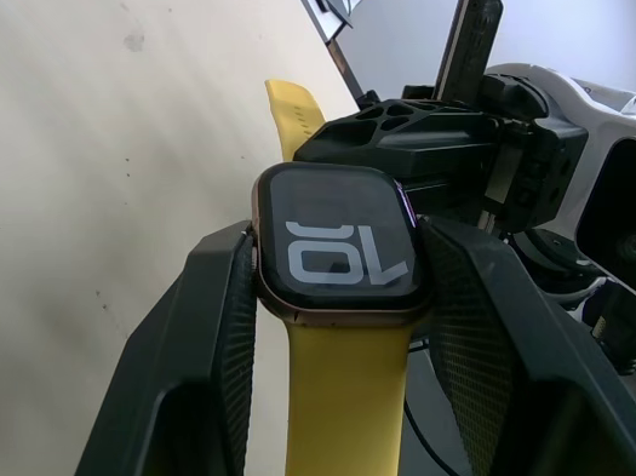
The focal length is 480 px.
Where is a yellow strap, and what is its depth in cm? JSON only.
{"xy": [348, 372], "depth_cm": 8.9}
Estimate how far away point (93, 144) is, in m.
0.185
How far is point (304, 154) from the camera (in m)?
0.125
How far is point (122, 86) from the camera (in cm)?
21.4
